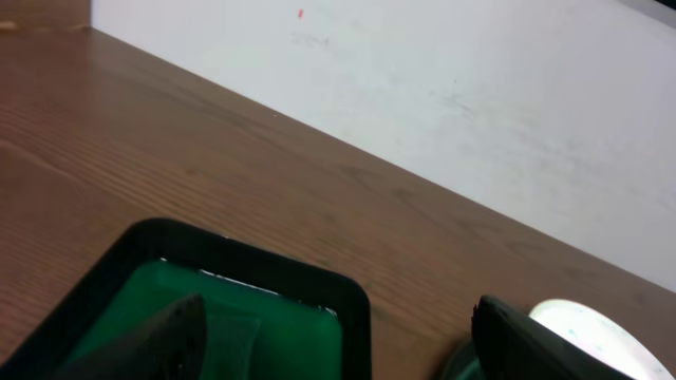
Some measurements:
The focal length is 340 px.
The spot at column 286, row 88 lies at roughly 23in from the camera.
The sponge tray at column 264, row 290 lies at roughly 11in from the camera.
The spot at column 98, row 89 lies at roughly 18in from the camera.
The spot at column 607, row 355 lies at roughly 14in from the camera.
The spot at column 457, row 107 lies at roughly 22in from the camera.
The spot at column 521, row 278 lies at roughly 18in from the camera.
